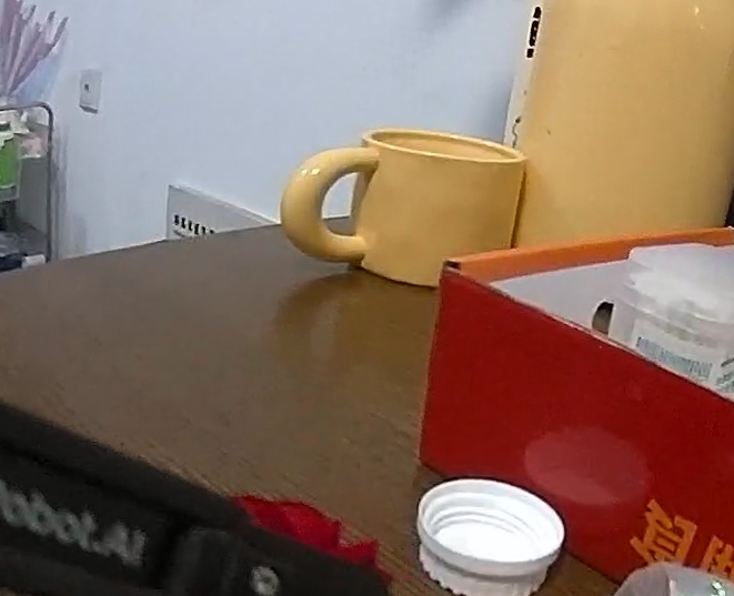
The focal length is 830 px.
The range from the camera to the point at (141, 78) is 1391 mm.
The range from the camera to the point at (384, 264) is 466 mm.
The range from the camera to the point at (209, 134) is 1244 mm.
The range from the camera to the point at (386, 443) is 288 mm.
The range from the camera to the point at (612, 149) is 448 mm.
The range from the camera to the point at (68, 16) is 1615 mm.
